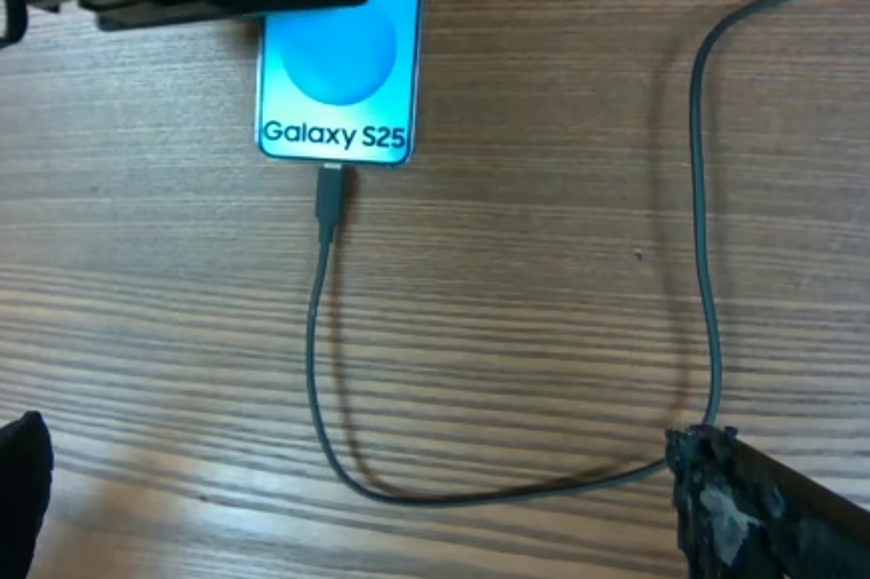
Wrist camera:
Ignoring left-right and up-down, how far ahead of the fingers along the approach axis is the phone seen at (339, 59) in m?
Answer:
0.219m
By how much, and which way, is the phone seen at (339, 59) off to the side of the gripper in m?
Answer:
left by 0.012m
Give the vertical distance between the gripper's pointing direction and the phone seen at (339, 59) in the hand-mounted camera view. Use m.
Answer:
up by 0.015m
